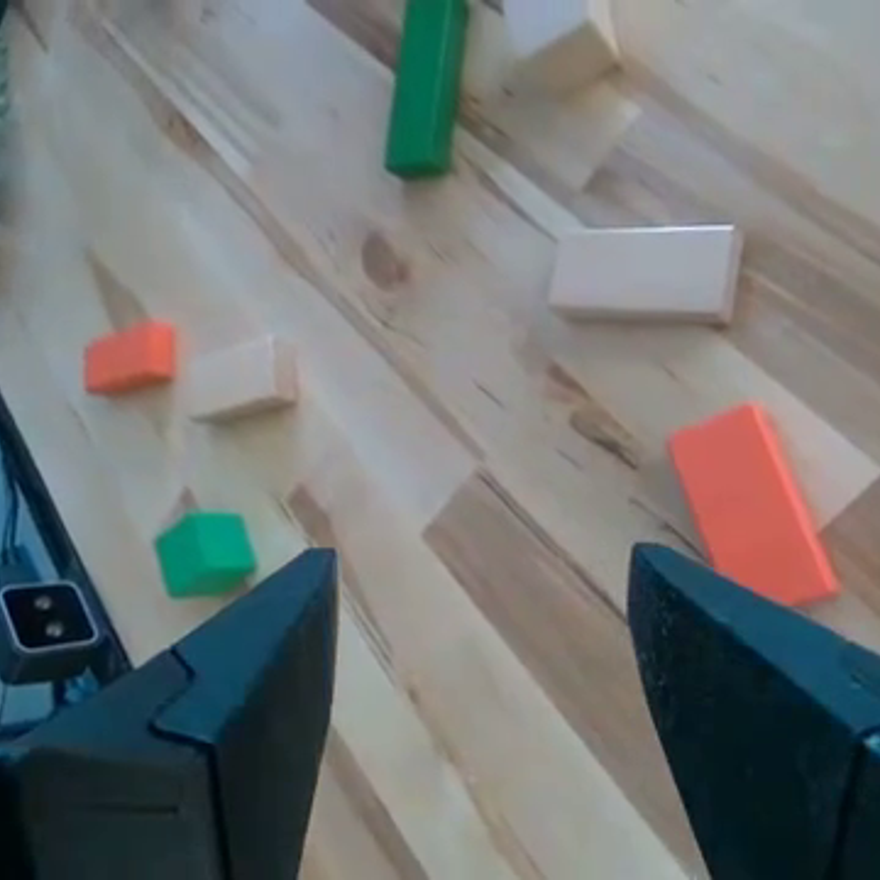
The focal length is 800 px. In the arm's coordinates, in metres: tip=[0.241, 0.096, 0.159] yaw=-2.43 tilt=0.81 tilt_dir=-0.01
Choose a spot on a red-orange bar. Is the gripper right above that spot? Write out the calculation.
Red-orange bar: at (756, 499)
Spot straight below the gripper: (783, 567)
Error right in the picture ~ -0.006 m
Error up in the picture ~ 0.020 m
Picture right, in the arm's axes = (cos(yaw), sin(yaw)) = (cos(-2.43), sin(-2.43)) = (-0.757, -0.653)
Picture up, in the arm's axes = (-sin(yaw), cos(yaw)) = (0.653, -0.757)
Move = error right * picture right + error up * picture up = -0.006 * (-0.757, -0.653) + 0.020 * (0.653, -0.757) = (0.018, -0.011) m
Goal = tip + move = (0.241, 0.096) + (0.018, -0.011) = (0.259, 0.085) m
Length of the move = sqrt(0.018**2 + (-0.011)**2) = 0.021 m
Lined up (within 0.02 m)? 0.021 >= 0.02, so no
